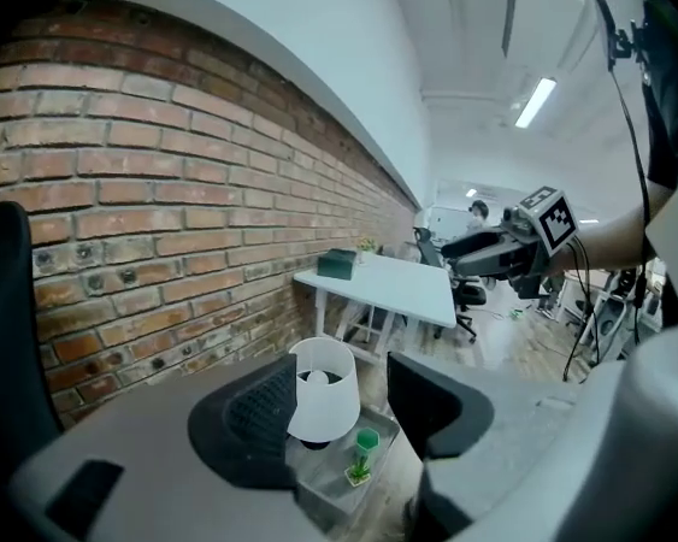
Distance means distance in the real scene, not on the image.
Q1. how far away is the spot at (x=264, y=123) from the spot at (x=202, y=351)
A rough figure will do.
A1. Approximately 72 centimetres.

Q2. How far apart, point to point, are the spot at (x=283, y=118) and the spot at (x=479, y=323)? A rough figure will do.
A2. Approximately 281 centimetres.

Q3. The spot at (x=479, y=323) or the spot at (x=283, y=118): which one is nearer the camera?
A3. The spot at (x=283, y=118).

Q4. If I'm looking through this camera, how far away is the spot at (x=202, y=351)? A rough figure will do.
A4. Approximately 46 centimetres.

